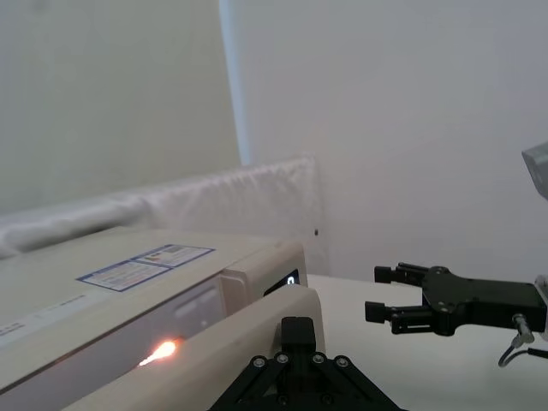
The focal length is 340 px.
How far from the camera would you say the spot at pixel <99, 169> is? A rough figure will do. approx. 594mm
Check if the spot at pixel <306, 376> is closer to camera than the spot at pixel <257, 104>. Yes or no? yes
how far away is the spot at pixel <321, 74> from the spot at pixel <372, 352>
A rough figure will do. approx. 659mm
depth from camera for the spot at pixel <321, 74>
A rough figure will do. approx. 863mm
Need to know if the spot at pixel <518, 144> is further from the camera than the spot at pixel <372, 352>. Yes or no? yes
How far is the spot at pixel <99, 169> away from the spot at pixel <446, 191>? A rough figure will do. approx. 738mm
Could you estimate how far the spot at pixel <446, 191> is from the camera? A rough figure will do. approx. 794mm
